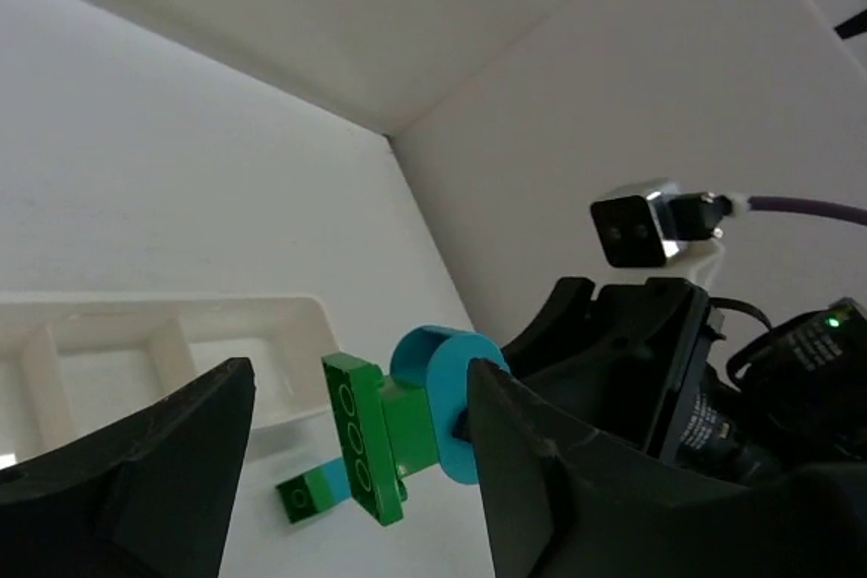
Prompt: Quick one: lateral offset from the jaws to the white tray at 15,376?
Response: Left by 205 mm.

Prompt: Going 200 mm along the direction the fingers point: short of the white tray still?
Response: No.

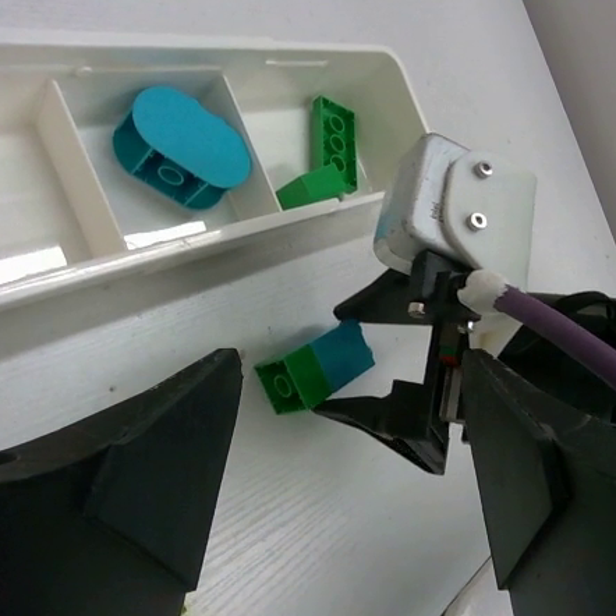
Prompt: Quick one: lateral offset from the jaws to the green lego at 330,119?
Response: Left by 27 mm.

Prompt: Going 300 mm along the direction the fingers point: short of the white tray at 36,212 still?
Response: No.

